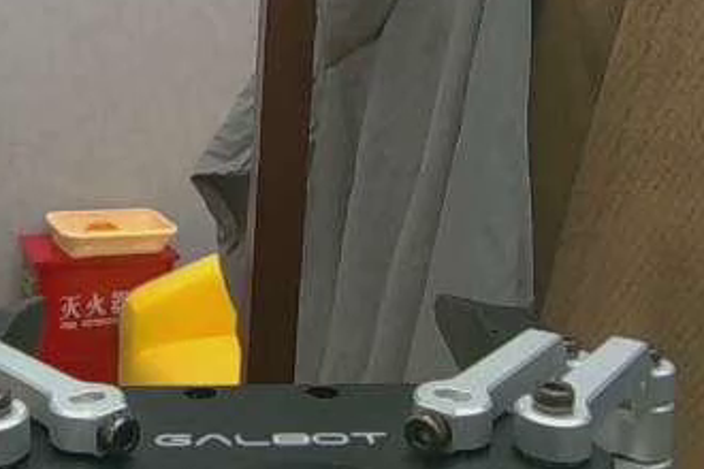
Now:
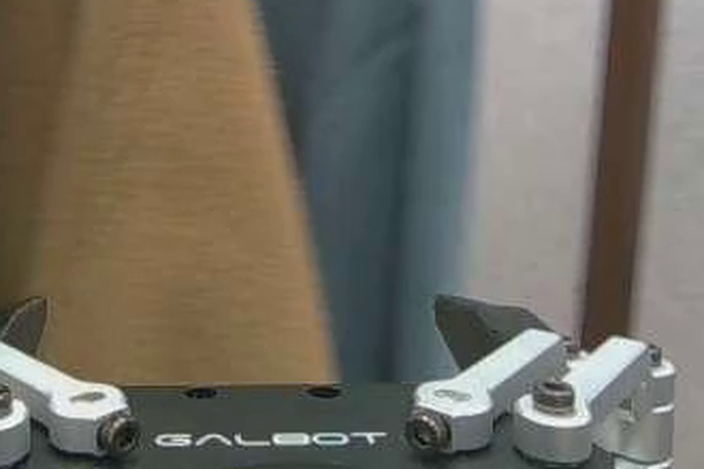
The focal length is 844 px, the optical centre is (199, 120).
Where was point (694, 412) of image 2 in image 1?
out of view
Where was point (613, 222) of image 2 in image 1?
out of view
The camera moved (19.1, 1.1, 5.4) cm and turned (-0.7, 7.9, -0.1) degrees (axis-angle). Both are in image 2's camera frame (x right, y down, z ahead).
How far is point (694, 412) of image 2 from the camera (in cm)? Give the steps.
In image 1: out of view, so can't triangulate
Estimated depth ≈ 82.7 cm
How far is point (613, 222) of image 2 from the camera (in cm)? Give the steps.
In image 1: out of view, so can't triangulate
Estimated depth ≈ 55.7 cm
